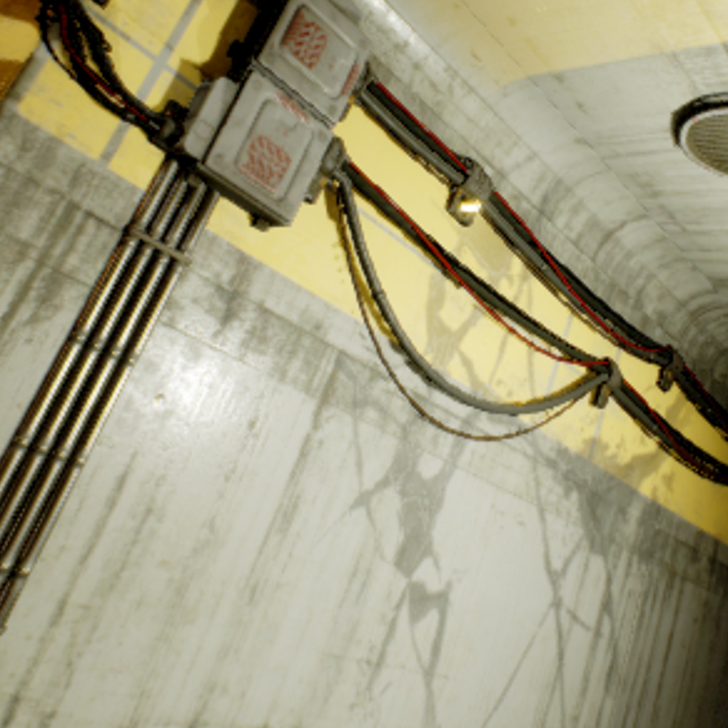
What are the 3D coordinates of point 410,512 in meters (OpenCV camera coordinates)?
(0.31, 0.85, 4.97)

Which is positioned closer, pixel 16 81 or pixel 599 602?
pixel 16 81

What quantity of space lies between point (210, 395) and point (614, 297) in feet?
11.8

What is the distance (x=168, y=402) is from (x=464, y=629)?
267cm

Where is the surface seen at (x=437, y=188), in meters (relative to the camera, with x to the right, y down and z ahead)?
(0.47, -1.10, 4.81)

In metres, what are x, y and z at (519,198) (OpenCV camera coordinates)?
(1.10, -1.16, 5.33)

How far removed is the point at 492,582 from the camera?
5555 millimetres

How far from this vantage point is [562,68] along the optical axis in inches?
175

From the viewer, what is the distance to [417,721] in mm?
5210

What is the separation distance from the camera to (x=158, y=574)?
3.97 m

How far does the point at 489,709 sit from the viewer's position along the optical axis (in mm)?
5669

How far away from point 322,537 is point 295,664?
2.10 feet

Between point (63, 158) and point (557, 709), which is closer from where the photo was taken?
point (63, 158)

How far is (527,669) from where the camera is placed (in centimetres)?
591

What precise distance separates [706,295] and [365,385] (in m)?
3.69

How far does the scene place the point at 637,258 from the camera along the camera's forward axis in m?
6.20

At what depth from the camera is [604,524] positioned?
6418mm

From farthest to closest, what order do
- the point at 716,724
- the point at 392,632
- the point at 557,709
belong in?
the point at 716,724, the point at 557,709, the point at 392,632

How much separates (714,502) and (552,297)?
3.44m

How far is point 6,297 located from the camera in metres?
3.38

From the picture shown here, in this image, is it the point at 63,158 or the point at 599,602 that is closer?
the point at 63,158

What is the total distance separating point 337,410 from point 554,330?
202 centimetres

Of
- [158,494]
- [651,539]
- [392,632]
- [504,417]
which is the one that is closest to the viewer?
[158,494]
